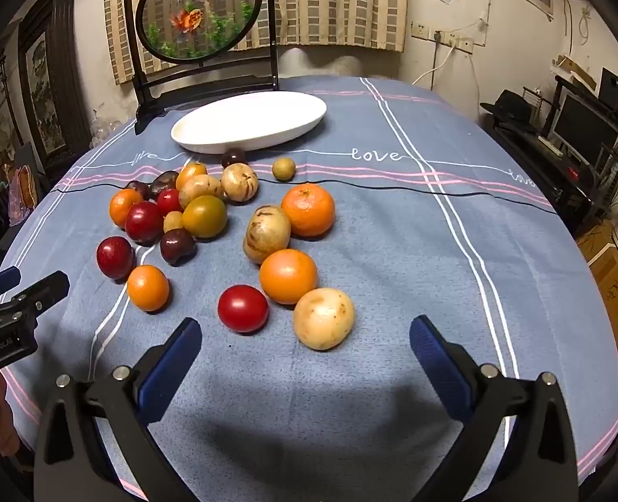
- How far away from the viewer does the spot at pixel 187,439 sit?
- 108 millimetres
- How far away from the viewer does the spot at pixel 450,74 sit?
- 863 millimetres
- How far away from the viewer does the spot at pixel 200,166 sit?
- 244 millimetres
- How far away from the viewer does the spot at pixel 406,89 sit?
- 511 millimetres
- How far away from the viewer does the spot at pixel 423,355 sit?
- 93 millimetres
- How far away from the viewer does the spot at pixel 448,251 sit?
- 197 millimetres
